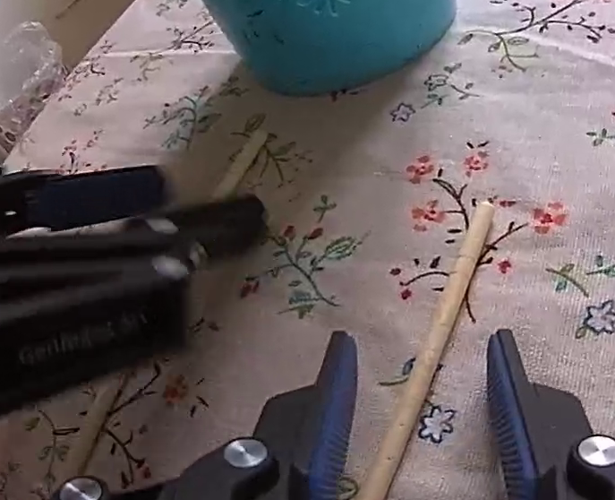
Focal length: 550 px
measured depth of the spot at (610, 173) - 14 cm
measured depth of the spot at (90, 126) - 29 cm
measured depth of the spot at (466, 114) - 18 cm
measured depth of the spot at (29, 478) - 16 cm
